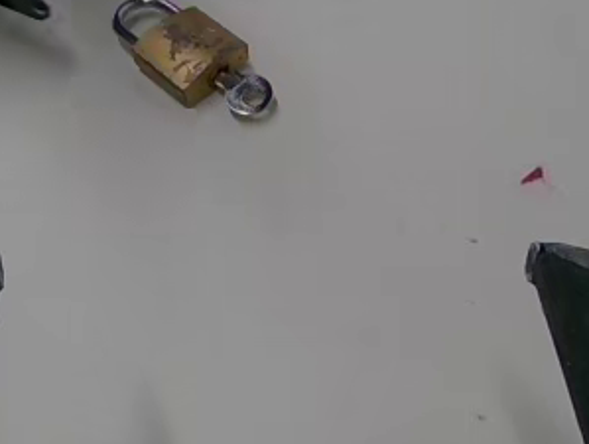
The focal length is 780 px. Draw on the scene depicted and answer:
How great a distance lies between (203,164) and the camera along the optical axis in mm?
204

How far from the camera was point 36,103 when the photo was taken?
21.7cm

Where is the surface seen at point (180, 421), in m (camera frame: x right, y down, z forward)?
(-0.024, 0.042, 0.165)

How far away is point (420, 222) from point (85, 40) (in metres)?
0.115

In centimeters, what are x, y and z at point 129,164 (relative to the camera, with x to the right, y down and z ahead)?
(-4.4, -1.5, 20.5)

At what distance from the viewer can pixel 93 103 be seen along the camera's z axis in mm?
216

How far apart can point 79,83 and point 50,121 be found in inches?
0.60

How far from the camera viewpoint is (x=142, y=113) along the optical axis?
21.4 cm

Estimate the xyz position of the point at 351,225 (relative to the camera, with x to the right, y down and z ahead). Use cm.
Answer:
(1.3, 0.1, 19.1)

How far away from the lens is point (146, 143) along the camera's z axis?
208mm

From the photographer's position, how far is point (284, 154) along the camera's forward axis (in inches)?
8.04

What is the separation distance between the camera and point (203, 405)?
16.7 cm

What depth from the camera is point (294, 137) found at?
8.15 inches

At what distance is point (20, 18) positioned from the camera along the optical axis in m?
0.234
